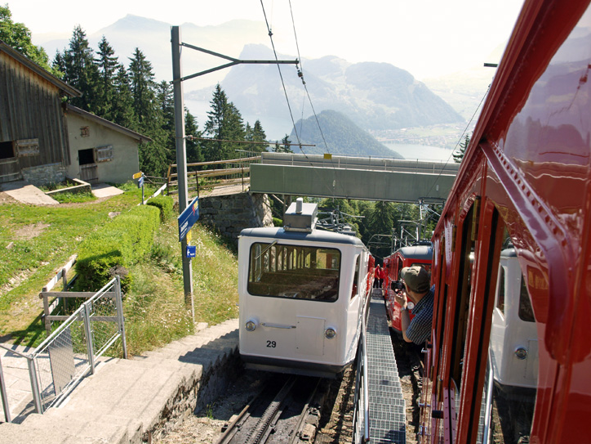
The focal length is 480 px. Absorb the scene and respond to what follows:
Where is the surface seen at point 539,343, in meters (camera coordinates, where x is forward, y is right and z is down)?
(1.03, 0.53, 0.26)

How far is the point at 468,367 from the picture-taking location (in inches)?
88.2

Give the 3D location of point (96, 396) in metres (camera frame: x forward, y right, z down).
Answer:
(6.08, -2.48, 2.17)

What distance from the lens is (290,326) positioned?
7740 mm

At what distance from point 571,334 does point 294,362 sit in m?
7.30

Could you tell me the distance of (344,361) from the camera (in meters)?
7.68

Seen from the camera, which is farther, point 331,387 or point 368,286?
point 368,286

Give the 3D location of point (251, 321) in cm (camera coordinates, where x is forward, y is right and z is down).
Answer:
(779, -71, 160)

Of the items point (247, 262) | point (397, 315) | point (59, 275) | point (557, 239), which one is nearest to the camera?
point (557, 239)

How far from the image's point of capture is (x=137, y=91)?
58616mm

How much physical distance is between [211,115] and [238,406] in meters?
65.3

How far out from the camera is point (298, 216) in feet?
24.9

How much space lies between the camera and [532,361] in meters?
1.19

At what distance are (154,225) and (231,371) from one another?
25.7 feet

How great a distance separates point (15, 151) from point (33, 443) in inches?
821

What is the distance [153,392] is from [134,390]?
0.79 ft

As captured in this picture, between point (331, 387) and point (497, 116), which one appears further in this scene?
point (331, 387)

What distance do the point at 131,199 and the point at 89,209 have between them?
2.92 metres

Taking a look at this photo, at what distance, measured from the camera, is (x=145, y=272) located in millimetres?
12433

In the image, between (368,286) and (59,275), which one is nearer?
(59,275)

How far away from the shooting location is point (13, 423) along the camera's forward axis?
4.87 meters

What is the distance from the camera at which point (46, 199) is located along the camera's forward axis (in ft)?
66.2

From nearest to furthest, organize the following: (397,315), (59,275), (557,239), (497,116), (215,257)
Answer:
(557,239)
(497,116)
(59,275)
(397,315)
(215,257)
